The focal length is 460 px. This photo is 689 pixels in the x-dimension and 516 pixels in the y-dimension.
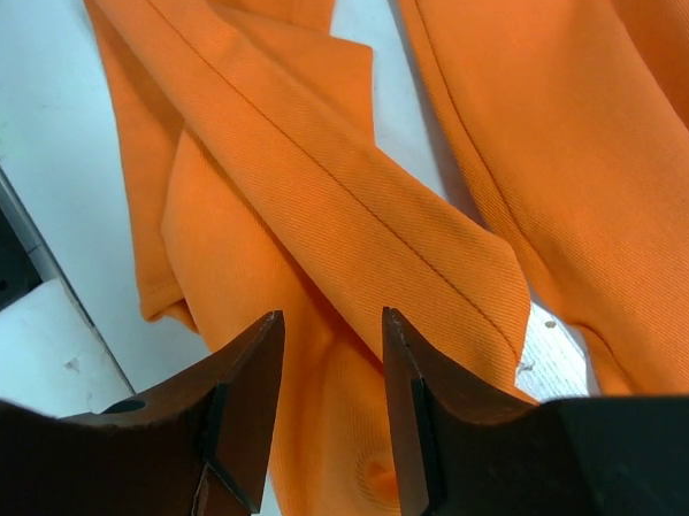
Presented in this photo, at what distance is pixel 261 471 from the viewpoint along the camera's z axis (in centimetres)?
10.9

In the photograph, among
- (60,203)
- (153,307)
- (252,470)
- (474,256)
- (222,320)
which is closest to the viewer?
(252,470)

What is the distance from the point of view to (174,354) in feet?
0.808

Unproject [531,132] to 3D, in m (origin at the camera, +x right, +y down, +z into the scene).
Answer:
(0.096, -0.064, 0.231)

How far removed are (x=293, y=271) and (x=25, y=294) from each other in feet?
0.542

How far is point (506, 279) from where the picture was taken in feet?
0.539

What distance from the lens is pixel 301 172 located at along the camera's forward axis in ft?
0.617

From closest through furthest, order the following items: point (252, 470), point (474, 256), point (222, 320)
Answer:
point (252, 470) < point (474, 256) < point (222, 320)

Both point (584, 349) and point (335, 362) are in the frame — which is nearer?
point (335, 362)

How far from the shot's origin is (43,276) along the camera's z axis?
0.842 ft

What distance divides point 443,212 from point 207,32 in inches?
5.13

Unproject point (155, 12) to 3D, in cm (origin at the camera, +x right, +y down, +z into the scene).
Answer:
(-8.4, -11.0, 20.3)

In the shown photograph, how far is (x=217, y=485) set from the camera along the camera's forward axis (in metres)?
0.075

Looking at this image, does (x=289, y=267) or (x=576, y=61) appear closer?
(x=289, y=267)

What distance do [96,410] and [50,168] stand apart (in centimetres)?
14.1

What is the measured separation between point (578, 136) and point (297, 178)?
0.465ft

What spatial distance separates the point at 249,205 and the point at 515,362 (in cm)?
12.8

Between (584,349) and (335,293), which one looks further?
(584,349)

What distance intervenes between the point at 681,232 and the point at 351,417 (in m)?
0.170

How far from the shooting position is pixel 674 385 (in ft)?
0.675

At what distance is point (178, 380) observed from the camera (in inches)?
3.57

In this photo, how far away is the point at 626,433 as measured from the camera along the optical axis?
3.2 cm

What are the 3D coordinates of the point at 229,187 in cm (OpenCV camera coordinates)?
(-5.2, -3.2, 20.7)
